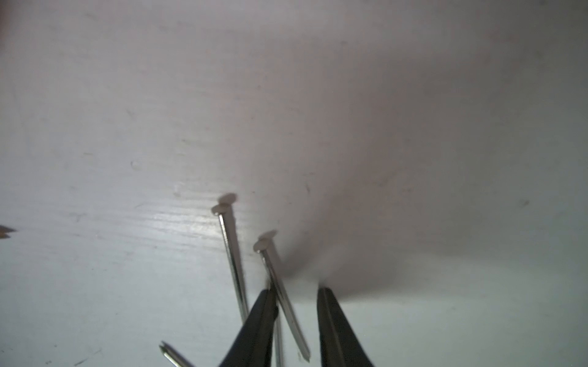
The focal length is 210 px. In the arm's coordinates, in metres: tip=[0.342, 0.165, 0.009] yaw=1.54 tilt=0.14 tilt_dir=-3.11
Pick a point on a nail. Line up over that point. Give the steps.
Nail: pixel (264, 243)
Going straight down, the gripper lands at: (295, 294)
Gap right in the image ≈ -0.014 m
Gap up in the image ≈ 0.026 m
Image right, in the arm's axes = (cos(yaw), sin(yaw)) = (cos(1.54), sin(1.54)) = (0.031, 1.000)
Image up, in the arm's axes = (-sin(yaw), cos(yaw)) = (-1.000, 0.031)
Move = gap right * image right + gap up * image up = -0.014 * (0.031, 1.000) + 0.026 * (-1.000, 0.031) = (-0.026, -0.013) m
New position = tip + move = (0.342, 0.165) + (-0.026, -0.013) = (0.316, 0.152) m
Length of the move = sqrt((-0.026)^2 + (-0.013)^2) = 0.029 m
Lined up before the move (within 0.02 m)? 0.029 >= 0.02, so no
